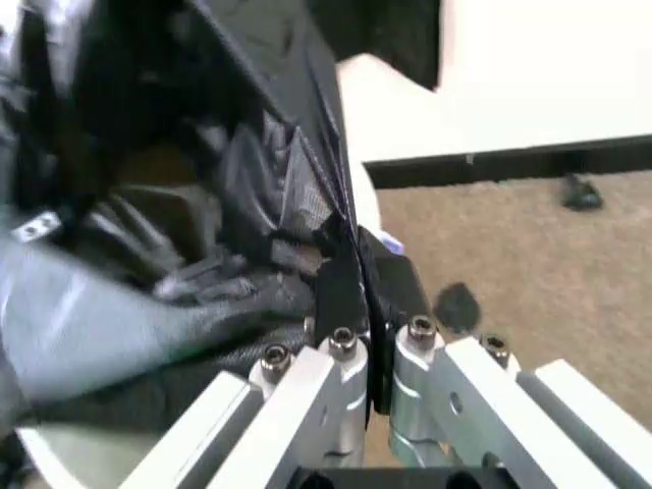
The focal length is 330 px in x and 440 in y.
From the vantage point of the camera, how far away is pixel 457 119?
510 millimetres

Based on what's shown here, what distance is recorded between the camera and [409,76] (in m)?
0.485

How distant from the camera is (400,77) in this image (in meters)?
0.491

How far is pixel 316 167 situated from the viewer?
138 mm

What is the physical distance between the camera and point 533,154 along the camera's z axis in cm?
51.0

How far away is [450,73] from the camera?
1.534 ft

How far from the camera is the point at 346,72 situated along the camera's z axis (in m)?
0.499

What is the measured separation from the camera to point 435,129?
0.531 metres

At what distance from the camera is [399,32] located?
0.432 metres
